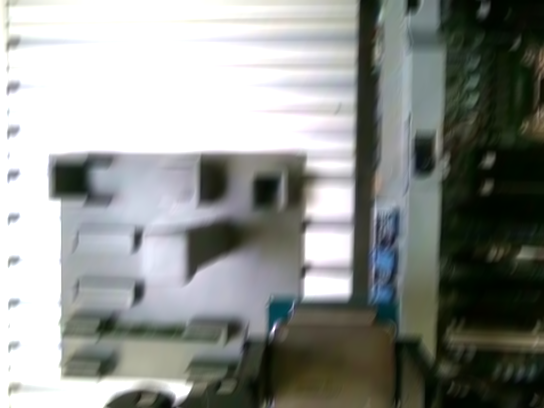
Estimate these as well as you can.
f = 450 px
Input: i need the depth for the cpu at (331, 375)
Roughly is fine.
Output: approximately 6 inches
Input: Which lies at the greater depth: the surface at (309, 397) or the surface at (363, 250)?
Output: the surface at (363, 250)
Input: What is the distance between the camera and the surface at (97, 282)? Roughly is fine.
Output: approximately 16 inches
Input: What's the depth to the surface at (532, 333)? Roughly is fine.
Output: approximately 13 inches
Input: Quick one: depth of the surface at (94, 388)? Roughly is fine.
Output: approximately 17 inches
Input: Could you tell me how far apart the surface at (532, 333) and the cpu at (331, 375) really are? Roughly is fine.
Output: approximately 11 inches
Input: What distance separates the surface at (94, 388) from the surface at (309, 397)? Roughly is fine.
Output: approximately 13 inches
